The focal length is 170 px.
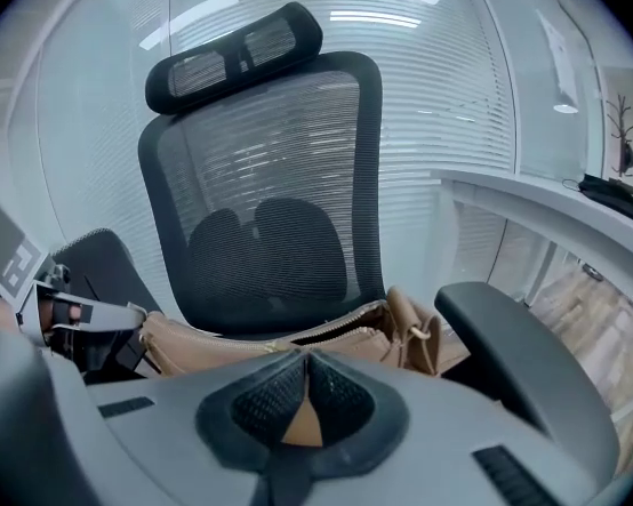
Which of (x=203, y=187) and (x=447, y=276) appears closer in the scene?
(x=203, y=187)

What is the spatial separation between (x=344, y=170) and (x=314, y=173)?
49 millimetres

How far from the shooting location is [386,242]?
501 millimetres

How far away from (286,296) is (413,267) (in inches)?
16.80

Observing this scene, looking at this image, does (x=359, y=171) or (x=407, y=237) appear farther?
(x=407, y=237)

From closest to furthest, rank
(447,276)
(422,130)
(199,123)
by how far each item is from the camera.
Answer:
(199,123) < (422,130) < (447,276)

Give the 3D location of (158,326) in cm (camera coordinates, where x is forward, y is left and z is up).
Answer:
(13.3, 16.8, -7.7)

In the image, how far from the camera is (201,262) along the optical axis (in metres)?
0.309

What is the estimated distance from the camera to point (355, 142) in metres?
0.257

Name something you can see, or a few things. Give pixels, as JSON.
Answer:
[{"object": "bag", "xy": [213, 350]}]

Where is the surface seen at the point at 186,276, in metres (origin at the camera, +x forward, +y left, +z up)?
(0.315, 0.281, -0.050)

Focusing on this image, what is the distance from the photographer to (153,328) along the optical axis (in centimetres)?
13.0

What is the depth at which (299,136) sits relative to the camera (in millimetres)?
262

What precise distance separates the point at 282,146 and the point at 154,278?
693 millimetres

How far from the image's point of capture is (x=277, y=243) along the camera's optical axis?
0.297 m

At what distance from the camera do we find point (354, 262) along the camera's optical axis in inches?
11.52

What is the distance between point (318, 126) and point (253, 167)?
0.432 feet

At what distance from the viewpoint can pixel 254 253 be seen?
0.993ft
